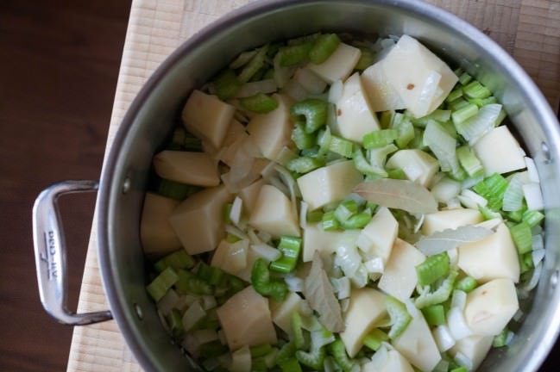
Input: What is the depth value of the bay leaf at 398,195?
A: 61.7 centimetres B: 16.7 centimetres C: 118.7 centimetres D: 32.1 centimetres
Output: A
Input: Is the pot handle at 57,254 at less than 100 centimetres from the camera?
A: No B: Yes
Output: B
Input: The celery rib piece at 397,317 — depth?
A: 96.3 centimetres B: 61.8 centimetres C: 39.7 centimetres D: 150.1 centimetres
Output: B
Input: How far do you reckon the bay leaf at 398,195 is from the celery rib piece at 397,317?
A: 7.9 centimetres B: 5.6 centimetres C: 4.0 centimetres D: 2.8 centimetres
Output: A
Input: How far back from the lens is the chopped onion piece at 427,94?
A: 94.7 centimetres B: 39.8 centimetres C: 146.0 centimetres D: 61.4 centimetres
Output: D
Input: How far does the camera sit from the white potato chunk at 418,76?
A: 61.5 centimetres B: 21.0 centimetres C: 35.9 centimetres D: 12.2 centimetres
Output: A
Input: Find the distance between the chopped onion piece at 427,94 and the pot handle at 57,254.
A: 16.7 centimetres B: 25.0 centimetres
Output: B
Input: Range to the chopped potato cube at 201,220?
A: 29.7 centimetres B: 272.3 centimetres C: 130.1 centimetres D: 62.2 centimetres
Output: D
